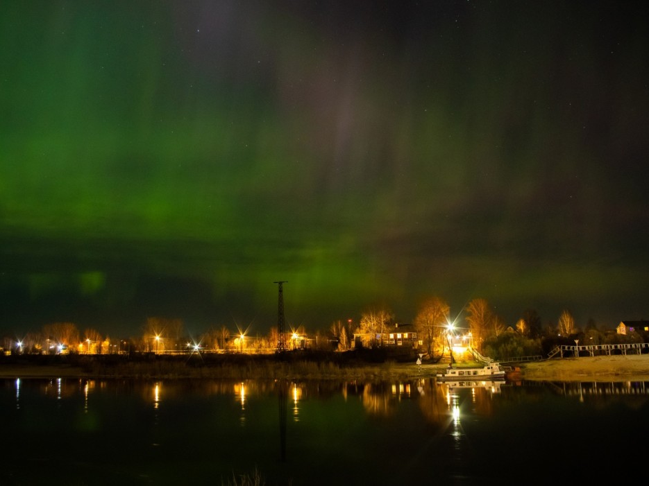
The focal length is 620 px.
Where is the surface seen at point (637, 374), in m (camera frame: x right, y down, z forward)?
(35.11, 14.82, 70.06)

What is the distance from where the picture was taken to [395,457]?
3192 cm

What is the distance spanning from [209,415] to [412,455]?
22.1 meters

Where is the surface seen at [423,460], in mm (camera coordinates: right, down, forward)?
(4889, 10836, 30729)

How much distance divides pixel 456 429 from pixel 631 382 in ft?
120

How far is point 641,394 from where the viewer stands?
2149 inches

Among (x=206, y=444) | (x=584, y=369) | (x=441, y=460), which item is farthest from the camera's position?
(x=584, y=369)

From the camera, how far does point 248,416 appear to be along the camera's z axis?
4817 centimetres

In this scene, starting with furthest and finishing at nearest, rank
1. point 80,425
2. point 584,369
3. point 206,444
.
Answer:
1. point 584,369
2. point 80,425
3. point 206,444

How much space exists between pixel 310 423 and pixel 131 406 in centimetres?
2106

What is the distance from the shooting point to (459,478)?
27.0 meters

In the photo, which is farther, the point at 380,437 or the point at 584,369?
the point at 584,369

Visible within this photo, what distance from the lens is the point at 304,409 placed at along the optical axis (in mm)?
51907

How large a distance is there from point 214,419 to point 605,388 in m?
38.3

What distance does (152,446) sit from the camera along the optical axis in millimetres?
36242

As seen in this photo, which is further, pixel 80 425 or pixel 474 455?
pixel 80 425

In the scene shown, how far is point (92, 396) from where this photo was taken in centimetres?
6599

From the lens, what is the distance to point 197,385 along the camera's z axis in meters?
78.0

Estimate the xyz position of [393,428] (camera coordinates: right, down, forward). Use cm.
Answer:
(458, 1232, 4088)

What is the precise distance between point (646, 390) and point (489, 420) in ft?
77.7

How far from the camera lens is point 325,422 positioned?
44106mm

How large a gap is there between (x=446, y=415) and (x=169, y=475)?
23939mm

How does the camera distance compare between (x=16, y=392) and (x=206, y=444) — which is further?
(x=16, y=392)
